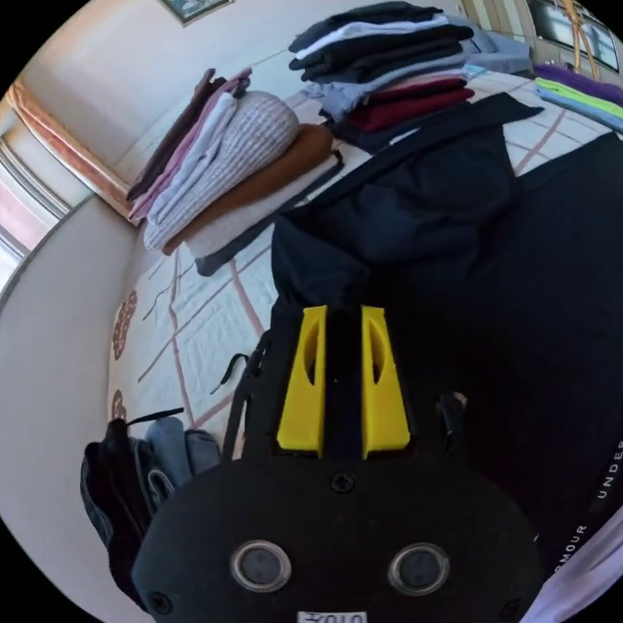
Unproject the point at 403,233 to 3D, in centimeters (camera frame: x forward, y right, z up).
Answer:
(23.5, 10.6, 9.1)

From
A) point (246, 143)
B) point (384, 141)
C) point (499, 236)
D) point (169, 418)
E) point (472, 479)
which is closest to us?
point (472, 479)

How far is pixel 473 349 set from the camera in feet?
0.605

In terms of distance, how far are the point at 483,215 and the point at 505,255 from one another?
6.5 centimetres

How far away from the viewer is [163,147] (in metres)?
0.298

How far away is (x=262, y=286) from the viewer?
41.6 centimetres

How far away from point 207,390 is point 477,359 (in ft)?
1.393

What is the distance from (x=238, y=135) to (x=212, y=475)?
47.1cm

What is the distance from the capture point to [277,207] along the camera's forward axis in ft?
1.535

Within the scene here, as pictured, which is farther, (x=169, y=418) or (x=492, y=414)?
(x=169, y=418)

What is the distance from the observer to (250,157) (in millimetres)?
355

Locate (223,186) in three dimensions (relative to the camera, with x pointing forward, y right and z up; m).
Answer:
(0.368, -0.170, 0.234)

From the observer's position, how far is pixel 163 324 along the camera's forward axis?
566 millimetres

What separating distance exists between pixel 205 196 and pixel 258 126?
0.164 meters

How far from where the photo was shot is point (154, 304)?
658 millimetres

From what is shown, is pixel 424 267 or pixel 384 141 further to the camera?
pixel 384 141

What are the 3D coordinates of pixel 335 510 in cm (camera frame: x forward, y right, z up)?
(4.0, 0.5, -4.8)

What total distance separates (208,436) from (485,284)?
444mm

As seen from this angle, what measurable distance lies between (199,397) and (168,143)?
485mm

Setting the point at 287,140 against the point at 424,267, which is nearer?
the point at 424,267

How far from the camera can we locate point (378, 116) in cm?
39.6

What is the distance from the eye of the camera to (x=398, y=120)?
405 millimetres

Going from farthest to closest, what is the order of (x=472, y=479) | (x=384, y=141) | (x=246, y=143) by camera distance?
(x=384, y=141)
(x=246, y=143)
(x=472, y=479)
